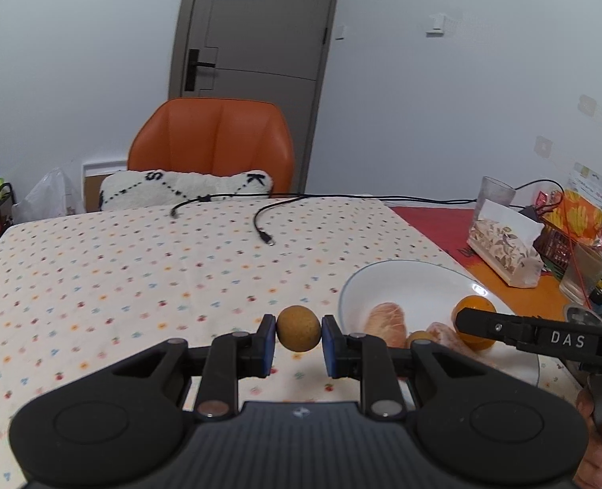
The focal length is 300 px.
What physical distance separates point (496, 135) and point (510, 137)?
5.3cm

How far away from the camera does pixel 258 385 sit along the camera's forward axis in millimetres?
198

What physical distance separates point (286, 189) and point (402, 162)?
24.12 inches

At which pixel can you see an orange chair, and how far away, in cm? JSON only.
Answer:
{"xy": [212, 145], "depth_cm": 79.8}

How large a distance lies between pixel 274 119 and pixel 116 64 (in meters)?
1.081

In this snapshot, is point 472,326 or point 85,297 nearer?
point 472,326

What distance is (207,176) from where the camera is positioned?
2.426ft

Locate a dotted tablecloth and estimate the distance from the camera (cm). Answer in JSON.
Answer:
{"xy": [144, 272], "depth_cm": 28.7}

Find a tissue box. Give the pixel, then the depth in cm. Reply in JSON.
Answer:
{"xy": [506, 249], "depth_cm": 39.0}

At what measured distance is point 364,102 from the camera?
1.293 m

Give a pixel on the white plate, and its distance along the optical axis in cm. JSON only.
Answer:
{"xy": [399, 276], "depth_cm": 30.4}

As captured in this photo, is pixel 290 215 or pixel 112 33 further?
pixel 112 33

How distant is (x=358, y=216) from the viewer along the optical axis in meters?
0.504

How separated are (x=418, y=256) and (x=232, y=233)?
0.877 ft

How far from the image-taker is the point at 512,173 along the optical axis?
702 millimetres

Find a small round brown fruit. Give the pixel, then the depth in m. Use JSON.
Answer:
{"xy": [298, 328], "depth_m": 0.144}

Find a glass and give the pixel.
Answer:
(496, 193)

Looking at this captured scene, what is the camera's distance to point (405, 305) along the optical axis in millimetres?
290

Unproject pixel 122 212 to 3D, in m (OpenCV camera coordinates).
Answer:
(-0.278, -0.051, 0.399)

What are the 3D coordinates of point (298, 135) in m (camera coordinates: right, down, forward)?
(-0.013, -0.665, 1.721)

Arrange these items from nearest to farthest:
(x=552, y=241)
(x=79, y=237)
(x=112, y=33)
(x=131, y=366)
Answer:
(x=131, y=366) < (x=79, y=237) < (x=552, y=241) < (x=112, y=33)

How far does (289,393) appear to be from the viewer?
0.643 feet

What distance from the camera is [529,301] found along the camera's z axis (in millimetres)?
353
